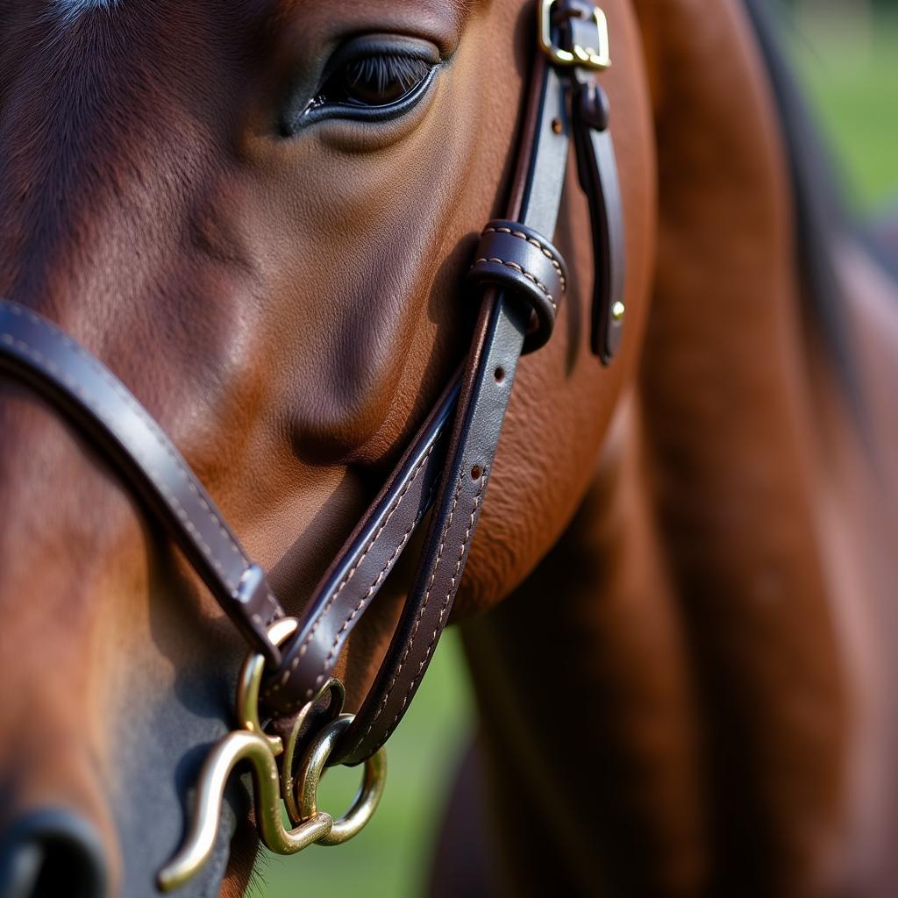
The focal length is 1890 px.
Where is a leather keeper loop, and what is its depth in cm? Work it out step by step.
Pixel: (523, 272)
Edges: (491, 221), (554, 326)
Span in pixels = sqrt((554 - 491)**2 + (326 - 221)**2) = 122 px
Real span ~ 3.5 cm
Depth = focal length * real span / span in pixels = 1890 * 3.5 / 122 = 54.2 cm
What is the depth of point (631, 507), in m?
0.686
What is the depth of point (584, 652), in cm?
69.0
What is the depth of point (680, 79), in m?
0.668
